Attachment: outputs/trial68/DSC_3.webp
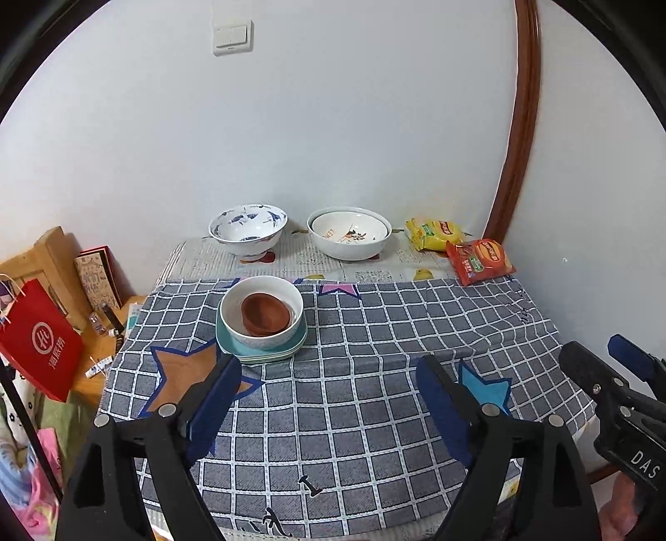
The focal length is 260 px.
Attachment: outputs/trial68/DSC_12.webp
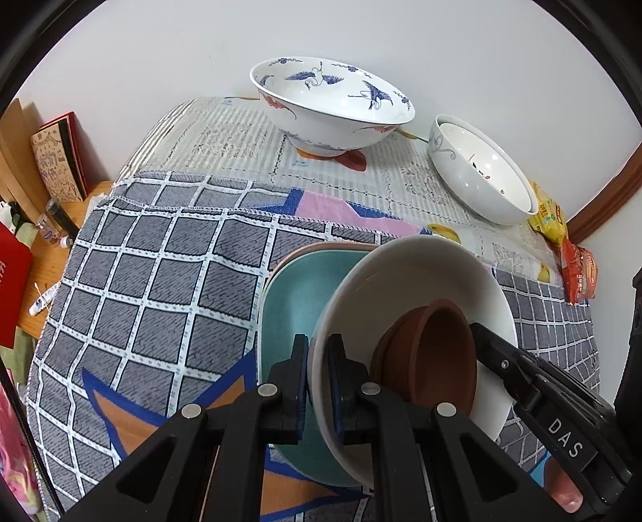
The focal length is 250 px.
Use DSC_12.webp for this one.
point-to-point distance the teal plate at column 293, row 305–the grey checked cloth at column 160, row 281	10 cm
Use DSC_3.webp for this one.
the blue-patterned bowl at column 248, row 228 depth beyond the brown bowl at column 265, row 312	23 cm
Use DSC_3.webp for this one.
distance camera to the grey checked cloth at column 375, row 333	43 cm
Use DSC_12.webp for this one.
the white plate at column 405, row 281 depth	13 cm
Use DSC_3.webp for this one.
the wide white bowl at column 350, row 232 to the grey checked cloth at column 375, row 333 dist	32 cm
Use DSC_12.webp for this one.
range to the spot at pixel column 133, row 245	16 cm
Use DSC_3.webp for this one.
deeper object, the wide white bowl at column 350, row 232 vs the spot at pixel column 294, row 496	The wide white bowl at column 350, row 232
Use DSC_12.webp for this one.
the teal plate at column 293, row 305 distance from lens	14 cm
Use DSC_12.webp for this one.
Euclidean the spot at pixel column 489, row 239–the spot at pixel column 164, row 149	41 cm
